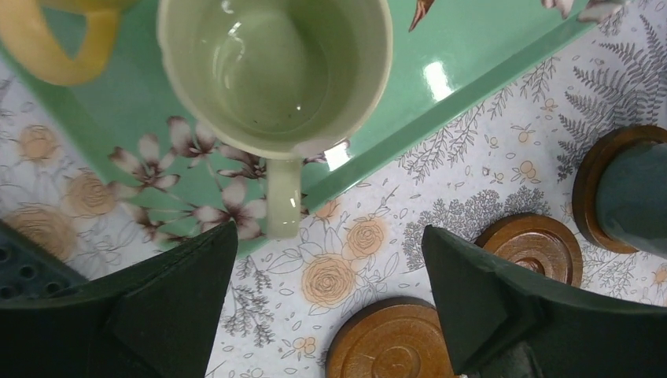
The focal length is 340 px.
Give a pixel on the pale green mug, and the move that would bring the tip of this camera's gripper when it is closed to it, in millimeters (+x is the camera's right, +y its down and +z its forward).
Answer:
(275, 71), offset (-35, -94, 60)

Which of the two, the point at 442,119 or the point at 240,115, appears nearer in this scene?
the point at 240,115

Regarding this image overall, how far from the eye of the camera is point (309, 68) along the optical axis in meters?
0.211

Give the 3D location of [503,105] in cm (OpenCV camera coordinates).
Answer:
(12.8, -6.6, 25.4)

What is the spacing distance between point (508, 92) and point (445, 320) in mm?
201

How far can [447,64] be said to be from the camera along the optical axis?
23.4 cm

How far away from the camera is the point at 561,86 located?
0.263 m

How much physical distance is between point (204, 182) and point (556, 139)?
0.882 feet

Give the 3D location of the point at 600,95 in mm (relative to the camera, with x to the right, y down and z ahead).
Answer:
(216, -79, 272)

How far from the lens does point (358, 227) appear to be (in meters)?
0.244

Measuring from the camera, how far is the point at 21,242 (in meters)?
0.191

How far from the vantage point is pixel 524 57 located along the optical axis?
23.9 cm

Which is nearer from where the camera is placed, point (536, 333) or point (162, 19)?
point (536, 333)

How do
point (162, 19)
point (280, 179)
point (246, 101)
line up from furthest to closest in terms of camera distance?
point (246, 101) → point (280, 179) → point (162, 19)

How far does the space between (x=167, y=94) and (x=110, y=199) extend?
73mm

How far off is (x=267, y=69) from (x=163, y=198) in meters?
0.103

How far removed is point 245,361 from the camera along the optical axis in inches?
9.49

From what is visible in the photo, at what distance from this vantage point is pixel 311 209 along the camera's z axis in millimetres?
215
